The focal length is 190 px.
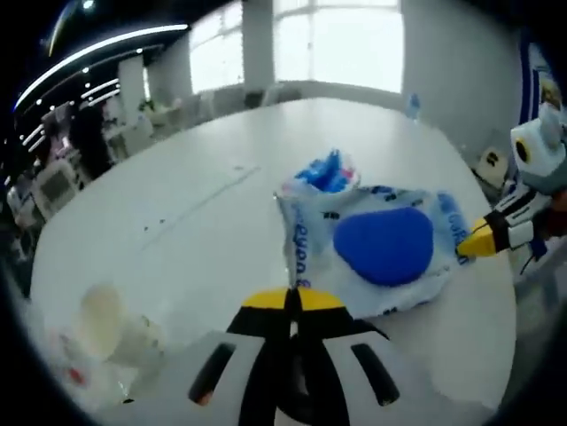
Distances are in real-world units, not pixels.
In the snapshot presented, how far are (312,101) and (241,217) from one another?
54.93 inches

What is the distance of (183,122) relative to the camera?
1.866 metres

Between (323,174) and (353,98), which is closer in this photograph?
(323,174)

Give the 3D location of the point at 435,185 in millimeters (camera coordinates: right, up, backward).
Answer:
(337, 54, -344)

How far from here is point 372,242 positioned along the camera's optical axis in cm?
15.2

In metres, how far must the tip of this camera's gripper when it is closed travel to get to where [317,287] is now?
0.023

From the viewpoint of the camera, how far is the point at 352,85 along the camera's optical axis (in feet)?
6.014

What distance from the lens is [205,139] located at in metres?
0.575

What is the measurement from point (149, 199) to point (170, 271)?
0.210 meters

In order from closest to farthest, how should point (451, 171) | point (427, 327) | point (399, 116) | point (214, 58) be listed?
point (427, 327), point (451, 171), point (399, 116), point (214, 58)

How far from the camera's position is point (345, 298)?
128mm

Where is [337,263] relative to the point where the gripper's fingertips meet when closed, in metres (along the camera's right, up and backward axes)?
(0.039, 0.006, -0.020)

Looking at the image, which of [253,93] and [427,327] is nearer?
[427,327]

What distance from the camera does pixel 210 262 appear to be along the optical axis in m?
0.202

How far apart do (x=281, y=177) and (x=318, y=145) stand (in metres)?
0.201

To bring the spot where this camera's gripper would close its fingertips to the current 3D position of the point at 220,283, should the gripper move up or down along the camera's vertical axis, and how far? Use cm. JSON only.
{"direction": "down", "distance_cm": 3.1}

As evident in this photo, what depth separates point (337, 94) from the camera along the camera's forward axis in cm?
199.5

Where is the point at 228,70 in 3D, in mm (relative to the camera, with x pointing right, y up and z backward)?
(-1119, 2427, -2534)

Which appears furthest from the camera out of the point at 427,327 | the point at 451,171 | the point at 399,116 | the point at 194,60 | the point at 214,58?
the point at 194,60

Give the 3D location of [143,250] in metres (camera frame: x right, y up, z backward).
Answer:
(-0.216, -0.062, -0.206)

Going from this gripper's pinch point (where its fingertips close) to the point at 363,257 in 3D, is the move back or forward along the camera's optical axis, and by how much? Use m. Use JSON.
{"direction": "forward", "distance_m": 0.020}

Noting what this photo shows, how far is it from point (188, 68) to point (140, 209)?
450.4 cm

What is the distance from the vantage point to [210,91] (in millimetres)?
1780

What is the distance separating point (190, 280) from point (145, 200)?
0.245 meters

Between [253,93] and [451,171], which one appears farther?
[253,93]

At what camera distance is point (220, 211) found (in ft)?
0.902

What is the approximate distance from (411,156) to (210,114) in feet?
7.139
